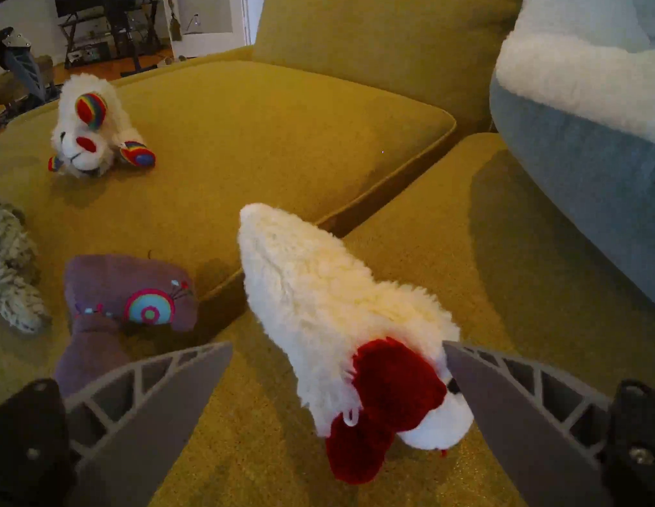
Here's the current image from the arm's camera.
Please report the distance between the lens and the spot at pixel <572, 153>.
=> Looks like 143 mm.
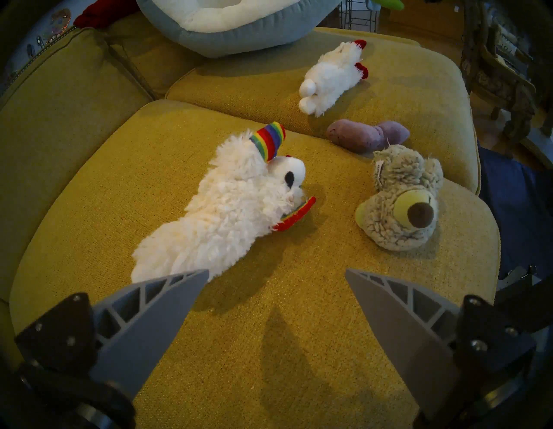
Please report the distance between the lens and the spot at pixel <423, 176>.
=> Looks like 166 mm.
